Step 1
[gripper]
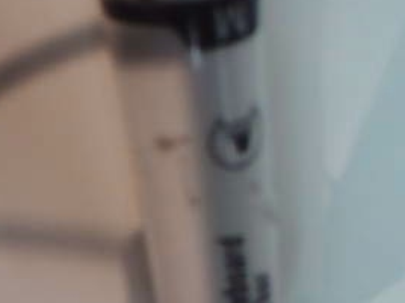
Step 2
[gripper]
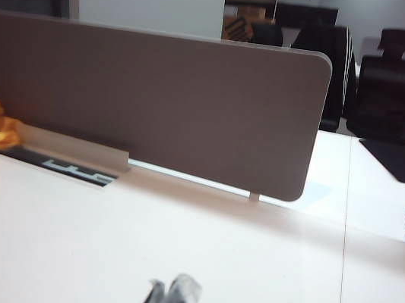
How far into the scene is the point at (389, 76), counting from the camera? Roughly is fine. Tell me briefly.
Roughly 264 cm from the viewpoint.

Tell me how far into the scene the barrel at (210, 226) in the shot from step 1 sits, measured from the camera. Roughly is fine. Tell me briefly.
8 cm or so.

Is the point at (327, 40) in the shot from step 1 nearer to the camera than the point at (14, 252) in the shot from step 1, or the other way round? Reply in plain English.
Looks like the point at (327, 40) in the shot from step 1.

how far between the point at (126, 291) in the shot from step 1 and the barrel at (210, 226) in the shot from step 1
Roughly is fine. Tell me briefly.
Straight line: 4 cm.

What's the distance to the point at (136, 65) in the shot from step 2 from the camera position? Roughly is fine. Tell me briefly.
Depth: 79 cm.

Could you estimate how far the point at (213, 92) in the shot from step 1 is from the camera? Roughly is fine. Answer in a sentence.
The depth is 7 cm.

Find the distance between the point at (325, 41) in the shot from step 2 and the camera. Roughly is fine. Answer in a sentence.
The depth is 261 cm.

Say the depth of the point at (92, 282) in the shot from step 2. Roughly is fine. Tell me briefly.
Approximately 52 cm.

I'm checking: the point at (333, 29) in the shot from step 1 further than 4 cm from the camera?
yes

